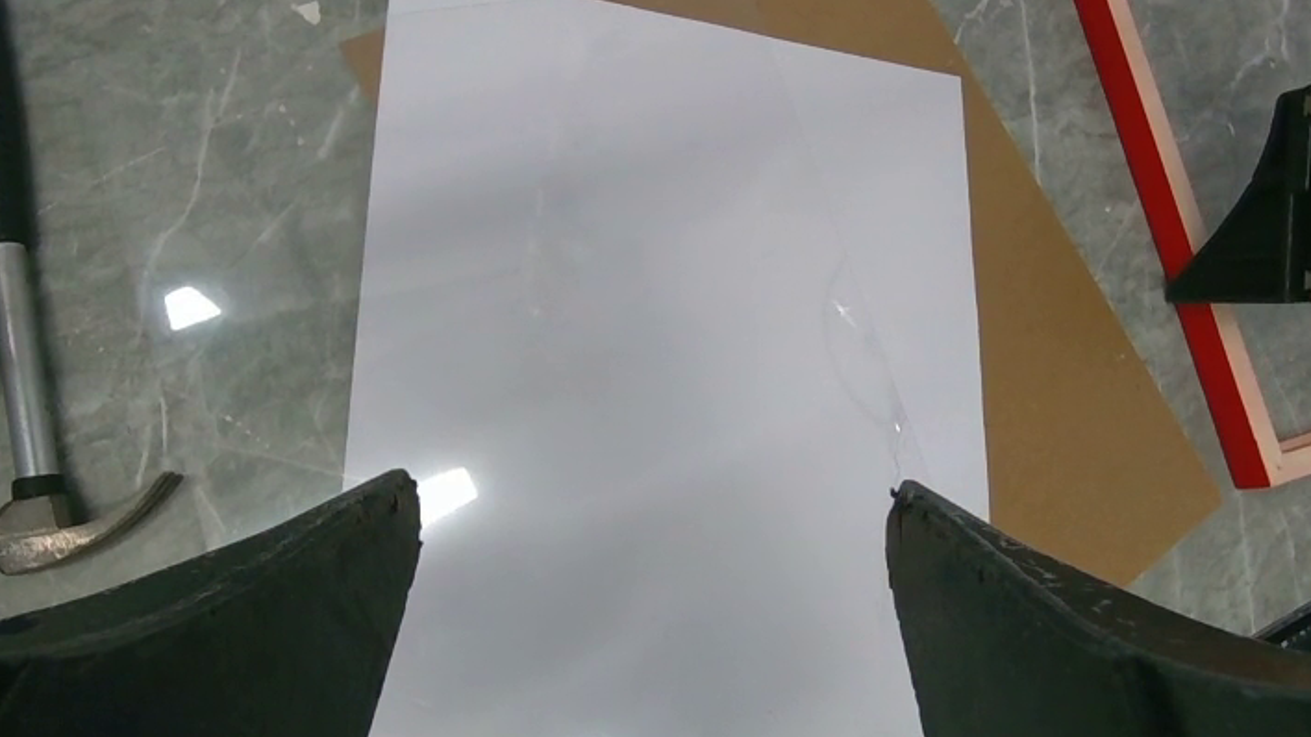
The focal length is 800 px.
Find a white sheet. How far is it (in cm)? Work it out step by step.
Pixel: (667, 356)
Edges: (352, 399), (978, 399)
Span in the image = 978 - 352 = 626 px
True span ≈ 29.7 cm
Depth = focal length * true span / span in the image = 800 * 29.7 / 626 = 38.0 cm
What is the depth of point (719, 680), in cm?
34.5
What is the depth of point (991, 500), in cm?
40.0
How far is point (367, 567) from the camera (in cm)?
12.3
